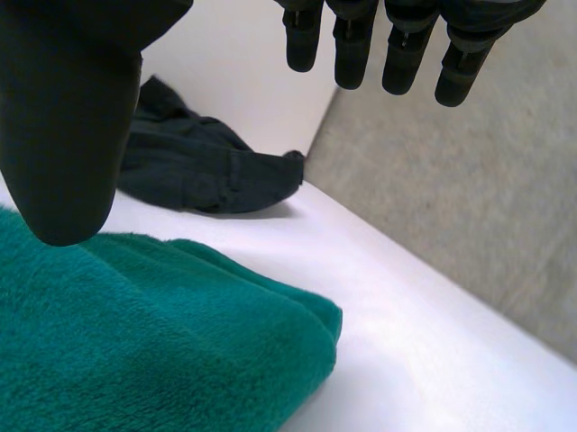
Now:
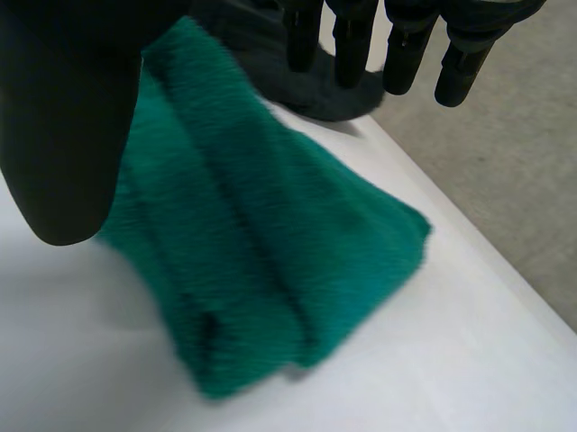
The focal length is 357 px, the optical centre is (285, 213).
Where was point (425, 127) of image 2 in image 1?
[368, 186]
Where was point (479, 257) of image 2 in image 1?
[445, 316]
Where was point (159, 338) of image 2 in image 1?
out of view
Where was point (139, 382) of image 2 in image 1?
out of view
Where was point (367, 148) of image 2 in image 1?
[303, 226]
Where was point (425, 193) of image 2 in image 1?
[378, 256]
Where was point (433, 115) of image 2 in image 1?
[372, 173]
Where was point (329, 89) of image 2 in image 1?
[237, 183]
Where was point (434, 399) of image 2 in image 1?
out of view
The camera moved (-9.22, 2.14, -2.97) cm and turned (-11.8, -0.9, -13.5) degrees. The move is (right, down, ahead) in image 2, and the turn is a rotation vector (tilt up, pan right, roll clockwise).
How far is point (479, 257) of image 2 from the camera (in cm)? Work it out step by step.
Match in image 1: (445, 316)
Lens distortion: small
Corrected for the turn = (445, 316) rotated by (11.8, 0.9, 13.5) degrees = (425, 274)
Parallax in x = 425 - 479 = -54 px
Pixels from centre = 425 - 285 = 140 px
Depth = (focal length * move right - pixels from centre * move ahead) / parallax = (357 * (-9.22) - 140 * (-2.97)) / (-54) = (-3291.54 - (-415.8)) / (-54) = -2875.74 / (-54) = 53.3 cm
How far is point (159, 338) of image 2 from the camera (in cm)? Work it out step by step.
Match in image 1: out of view, so can't triangulate
Estimated depth ~ 16.6 cm
